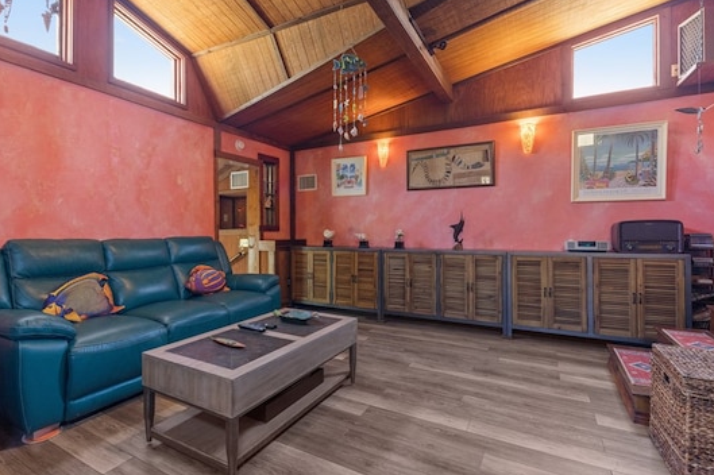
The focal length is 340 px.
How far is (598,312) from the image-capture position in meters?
3.41

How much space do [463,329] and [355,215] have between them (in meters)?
2.11

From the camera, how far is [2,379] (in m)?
1.63

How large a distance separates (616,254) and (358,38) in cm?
313

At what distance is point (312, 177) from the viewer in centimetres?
523

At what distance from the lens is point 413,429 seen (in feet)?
6.30

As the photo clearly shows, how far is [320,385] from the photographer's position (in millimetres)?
2299

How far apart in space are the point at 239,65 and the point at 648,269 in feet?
14.9

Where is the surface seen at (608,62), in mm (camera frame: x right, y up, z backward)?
(2687, 1894, -3789)

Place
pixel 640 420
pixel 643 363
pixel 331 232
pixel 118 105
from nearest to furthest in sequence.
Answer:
1. pixel 640 420
2. pixel 643 363
3. pixel 118 105
4. pixel 331 232

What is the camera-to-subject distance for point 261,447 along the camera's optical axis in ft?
5.46

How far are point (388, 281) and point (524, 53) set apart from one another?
309 cm

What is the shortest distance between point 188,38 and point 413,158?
3.02 meters

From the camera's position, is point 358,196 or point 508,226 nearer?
point 508,226

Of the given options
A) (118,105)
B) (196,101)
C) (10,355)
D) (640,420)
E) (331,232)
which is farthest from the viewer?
(331,232)

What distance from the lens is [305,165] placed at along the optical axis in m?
5.28

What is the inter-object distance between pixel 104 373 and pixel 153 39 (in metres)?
3.31

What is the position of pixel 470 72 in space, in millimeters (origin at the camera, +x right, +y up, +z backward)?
(1360, 2021, -4153)

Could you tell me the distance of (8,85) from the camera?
7.56 feet

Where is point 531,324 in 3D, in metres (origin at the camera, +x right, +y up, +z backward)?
(1.77, -0.89, -3.62)

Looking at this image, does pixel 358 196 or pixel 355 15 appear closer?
pixel 355 15

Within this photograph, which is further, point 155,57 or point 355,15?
point 155,57

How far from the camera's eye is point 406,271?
4118 millimetres
